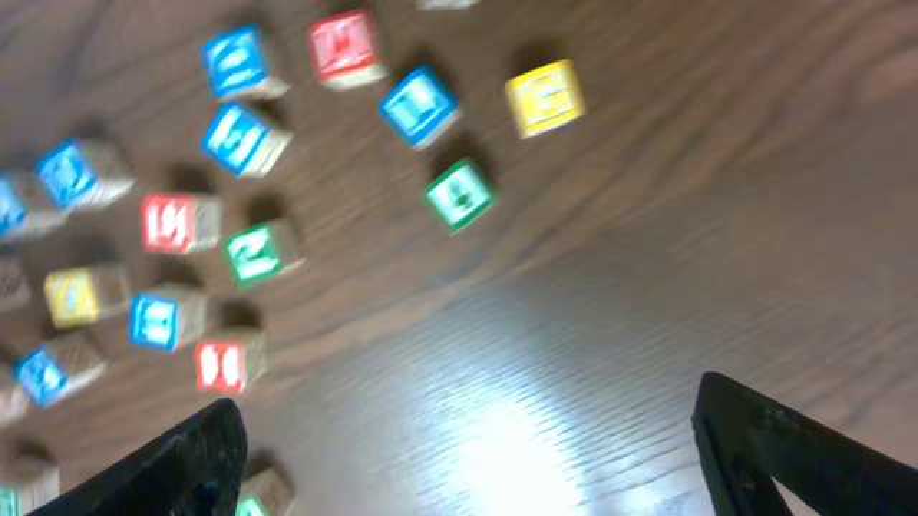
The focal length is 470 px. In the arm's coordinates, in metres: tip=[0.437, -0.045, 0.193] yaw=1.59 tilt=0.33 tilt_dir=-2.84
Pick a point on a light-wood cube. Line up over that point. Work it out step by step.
Light-wood cube: pixel (88, 291)
Going straight down, the gripper lands at: (486, 277)
Offset right in the image ≈ -0.245 m
Offset up in the image ≈ -0.008 m
Image right, in the arm's axes = (cos(yaw), sin(yaw)) = (cos(1.59), sin(1.59)) = (-0.019, 1.000)
Image up, in the arm's axes = (-sin(yaw), cos(yaw)) = (-1.000, -0.019)
Move = offset right × image right + offset up × image up = -0.245 × (-0.019, 1.000) + (-0.008) × (-1.000, -0.019) = (0.013, -0.245) m
New position = tip + move = (0.437, -0.045) + (0.013, -0.245) = (0.450, -0.290) m
Length of the move = √(0.013² + (-0.245)²) = 0.245 m
Lined up before moving (within 0.02 m)? 0.245 ≥ 0.02, so no
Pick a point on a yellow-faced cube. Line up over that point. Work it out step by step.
Yellow-faced cube: pixel (542, 92)
Going straight down, the gripper lands at: (486, 277)
Offset right in the image ≈ 0.030 m
Offset up in the image ≈ 0.103 m
Image right, in the arm's axes = (cos(yaw), sin(yaw)) = (cos(1.59), sin(1.59)) = (-0.019, 1.000)
Image up, in the arm's axes = (-sin(yaw), cos(yaw)) = (-1.000, -0.019)
Move = offset right × image right + offset up × image up = 0.030 × (-0.019, 1.000) + 0.103 × (-1.000, -0.019) = (-0.104, 0.028) m
New position = tip + move = (0.437, -0.045) + (-0.104, 0.028) = (0.333, -0.017) m
Length of the move = √((-0.104)² + 0.028²) = 0.108 m
Lined up before moving (within 0.02 m)? 0.108 ≥ 0.02, so no
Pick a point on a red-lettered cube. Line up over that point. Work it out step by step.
Red-lettered cube: pixel (342, 40)
Going straight down, the gripper lands at: (486, 277)
Offset right in the image ≈ -0.076 m
Offset up in the image ≈ 0.132 m
Image right, in the arm's axes = (cos(yaw), sin(yaw)) = (cos(1.59), sin(1.59)) = (-0.019, 1.000)
Image up, in the arm's axes = (-sin(yaw), cos(yaw)) = (-1.000, -0.019)
Move = offset right × image right + offset up × image up = -0.076 × (-0.019, 1.000) + 0.132 × (-1.000, -0.019) = (-0.131, -0.079) m
New position = tip + move = (0.437, -0.045) + (-0.131, -0.079) = (0.306, -0.124) m
Length of the move = √((-0.131)² + (-0.079)²) = 0.153 m
Lined up before moving (within 0.02 m)? 0.153 ≥ 0.02, so no
